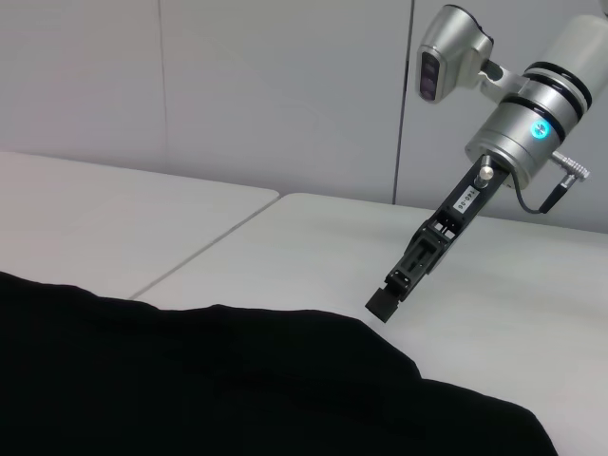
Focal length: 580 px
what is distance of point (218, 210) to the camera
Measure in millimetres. 803 millimetres.
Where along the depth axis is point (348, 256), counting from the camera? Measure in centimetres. 66.4 centimetres.
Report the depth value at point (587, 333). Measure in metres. 0.513 metres.
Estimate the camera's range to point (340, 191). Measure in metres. 0.897 metres.
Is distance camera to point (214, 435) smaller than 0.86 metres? Yes.
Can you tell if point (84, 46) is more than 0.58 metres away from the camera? Yes.
